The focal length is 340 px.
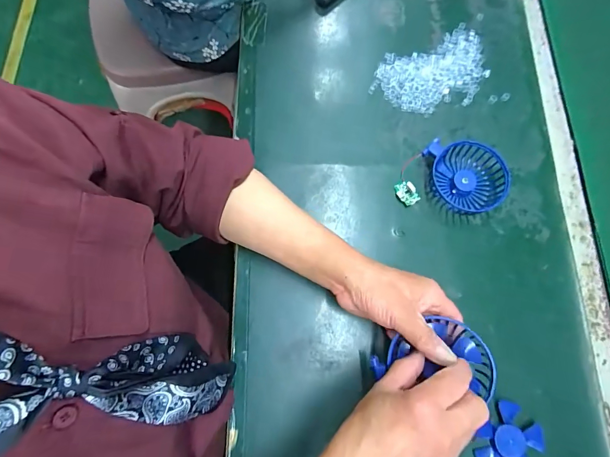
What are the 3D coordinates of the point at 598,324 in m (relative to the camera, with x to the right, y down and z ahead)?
(0.339, 0.110, 0.390)

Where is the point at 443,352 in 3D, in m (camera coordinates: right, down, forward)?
(0.123, 0.109, 0.302)

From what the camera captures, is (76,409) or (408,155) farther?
(408,155)

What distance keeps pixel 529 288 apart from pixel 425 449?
248mm

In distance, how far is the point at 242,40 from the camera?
48.9 cm

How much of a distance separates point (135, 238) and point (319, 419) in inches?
10.39

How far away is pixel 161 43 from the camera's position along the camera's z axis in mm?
635

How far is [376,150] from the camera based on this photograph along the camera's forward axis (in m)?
0.452

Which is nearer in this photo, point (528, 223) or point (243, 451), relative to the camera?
point (243, 451)

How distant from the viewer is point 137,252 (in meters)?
0.280

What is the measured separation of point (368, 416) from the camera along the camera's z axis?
0.267 metres

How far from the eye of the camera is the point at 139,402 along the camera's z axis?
0.804ft

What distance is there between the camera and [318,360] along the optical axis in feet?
1.254

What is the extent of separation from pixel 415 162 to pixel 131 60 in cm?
64.0

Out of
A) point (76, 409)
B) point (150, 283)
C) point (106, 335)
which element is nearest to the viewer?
point (76, 409)

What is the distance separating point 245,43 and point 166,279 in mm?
361

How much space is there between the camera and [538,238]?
41.3cm

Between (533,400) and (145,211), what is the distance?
43.7cm

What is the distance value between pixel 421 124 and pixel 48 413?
468 millimetres

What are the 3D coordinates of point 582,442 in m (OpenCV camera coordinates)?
(0.294, 0.226, 0.359)

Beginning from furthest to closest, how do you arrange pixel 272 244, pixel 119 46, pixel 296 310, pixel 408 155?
pixel 119 46 > pixel 408 155 > pixel 296 310 > pixel 272 244

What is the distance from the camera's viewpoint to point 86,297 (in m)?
0.238

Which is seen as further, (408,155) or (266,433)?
(408,155)
